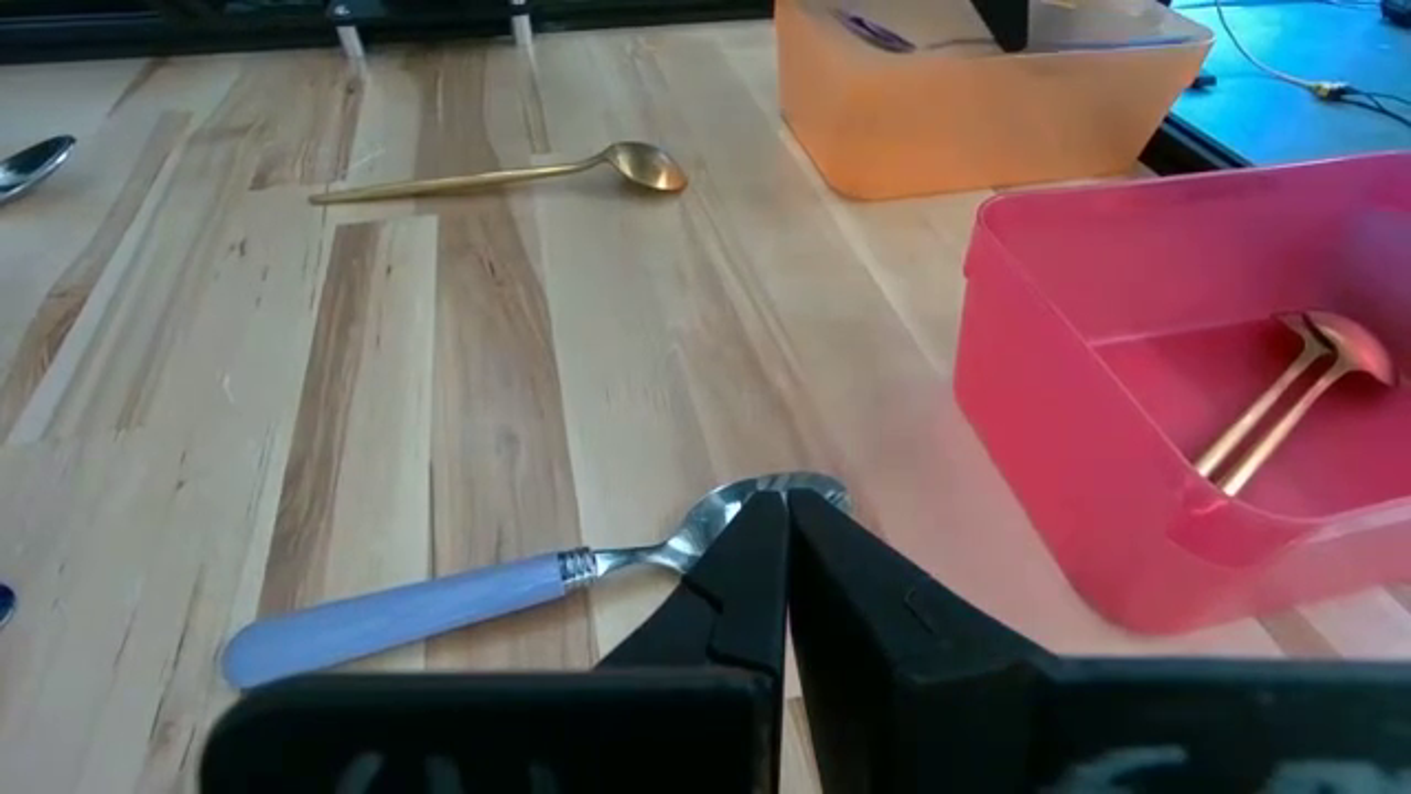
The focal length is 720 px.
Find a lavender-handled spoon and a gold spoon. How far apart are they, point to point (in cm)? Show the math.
Lavender-handled spoon: at (316, 638), depth ≈ 18.3 cm
Gold spoon: at (644, 164), depth ≈ 34.6 cm
Difference in the image plane ≈ 18.7 cm
Depth difference = 34.6 − 18.3 = 16.3 cm
Straight-line distance = √(difference in the image plane² + depth difference²) = √(18.7² + 16.3²) = 24.8 cm
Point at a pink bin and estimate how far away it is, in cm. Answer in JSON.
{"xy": [1134, 276], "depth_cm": 26.2}
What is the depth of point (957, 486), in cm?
23.0
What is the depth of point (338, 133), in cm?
38.1
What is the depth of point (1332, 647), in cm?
19.4
